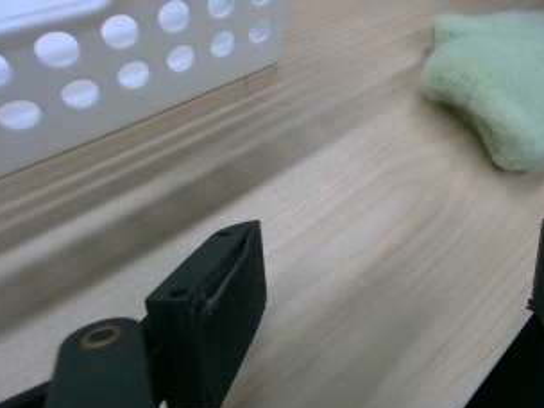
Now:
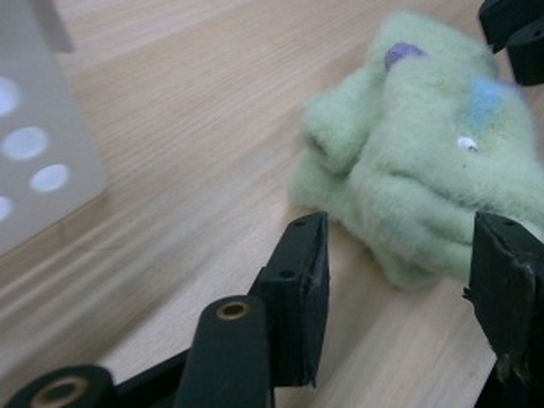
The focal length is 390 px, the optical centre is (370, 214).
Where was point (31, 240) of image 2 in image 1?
[226, 86]
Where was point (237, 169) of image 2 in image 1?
[373, 67]
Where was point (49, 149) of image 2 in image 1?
[270, 1]
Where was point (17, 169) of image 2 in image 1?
[249, 11]
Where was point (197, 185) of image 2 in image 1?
[343, 72]
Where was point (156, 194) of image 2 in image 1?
[313, 73]
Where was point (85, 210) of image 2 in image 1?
[262, 73]
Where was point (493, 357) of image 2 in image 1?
out of view
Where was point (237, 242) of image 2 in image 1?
[373, 118]
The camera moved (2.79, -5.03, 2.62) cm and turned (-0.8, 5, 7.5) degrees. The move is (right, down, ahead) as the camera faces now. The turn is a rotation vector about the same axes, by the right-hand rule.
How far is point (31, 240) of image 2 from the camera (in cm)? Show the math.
In image 1: (226, 86)
Lens distortion: small
Without the rotation = (226, 86) rotated by (0.8, -5, -7.5) degrees = (168, 98)
Shift in y = 98 − 240 = -142 px
Pixels from centre = 98 − 214 = -116 px
Depth = (focal length × move down − pixels from centre × move ahead) / shift = (390 × (-5.03) − (-116) × 2.62) / (-142) = (-1961.7 − (-303.92)) / (-142) = -1657.78 / (-142) = 11.7 cm
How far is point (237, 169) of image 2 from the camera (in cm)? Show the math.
In image 1: (373, 67)
Lens distortion: small
Without the rotation = (373, 67) rotated by (0.8, -5, -7.5) degrees = (319, 63)
Shift in y = 63 − 169 = -106 px
Pixels from centre = 63 − 214 = -151 px
Depth = (focal length × move down − pixels from centre × move ahead) / shift = (390 × (-5.03) − (-151) × 2.62) / (-106) = (-1961.7 − (-395.62)) / (-106) = -1566.08 / (-106) = 14.8 cm
